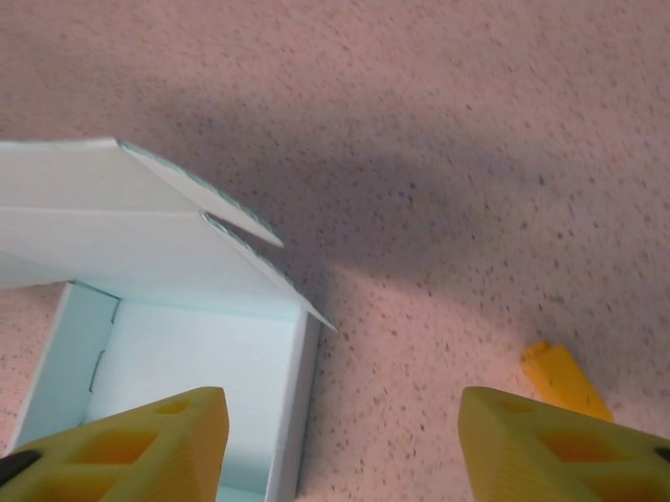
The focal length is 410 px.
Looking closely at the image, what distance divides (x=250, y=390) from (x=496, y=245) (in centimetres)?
17.1

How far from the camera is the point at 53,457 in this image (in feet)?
0.205

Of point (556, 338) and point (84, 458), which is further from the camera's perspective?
point (556, 338)

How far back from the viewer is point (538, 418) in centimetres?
7.3

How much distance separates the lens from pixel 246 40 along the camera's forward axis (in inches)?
13.52

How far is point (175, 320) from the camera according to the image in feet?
0.887

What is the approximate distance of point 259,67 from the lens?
0.330 m

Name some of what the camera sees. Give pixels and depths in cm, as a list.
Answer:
- box (188,356): 26.0 cm

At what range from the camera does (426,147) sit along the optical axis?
275 millimetres

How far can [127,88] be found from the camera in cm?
35.4

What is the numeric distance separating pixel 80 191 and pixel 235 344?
159 mm

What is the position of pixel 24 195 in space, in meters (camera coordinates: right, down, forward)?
(-0.096, -0.018, 0.124)

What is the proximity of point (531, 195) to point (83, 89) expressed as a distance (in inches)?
15.08

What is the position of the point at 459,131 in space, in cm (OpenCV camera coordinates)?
(8.2, -8.3, 27.5)

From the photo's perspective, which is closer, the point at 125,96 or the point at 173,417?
the point at 173,417

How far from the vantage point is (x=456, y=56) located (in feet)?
0.968

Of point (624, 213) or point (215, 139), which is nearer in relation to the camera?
point (624, 213)

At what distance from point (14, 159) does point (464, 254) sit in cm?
21.5
